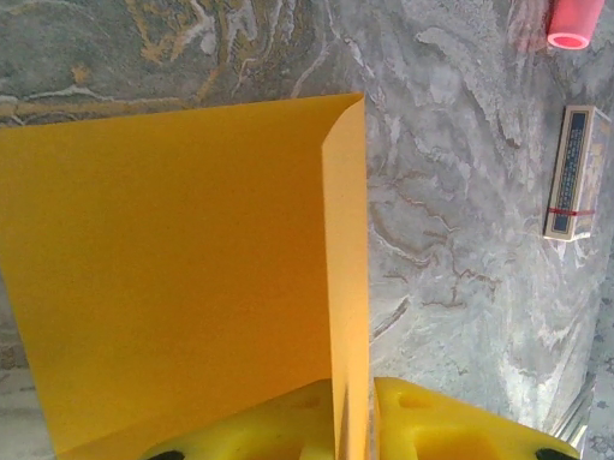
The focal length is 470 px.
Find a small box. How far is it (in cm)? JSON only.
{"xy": [586, 130], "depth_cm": 30.2}
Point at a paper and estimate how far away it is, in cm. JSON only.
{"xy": [180, 250], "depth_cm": 9.8}
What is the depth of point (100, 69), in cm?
8.5
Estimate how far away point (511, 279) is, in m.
0.287
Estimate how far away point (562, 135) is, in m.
0.311
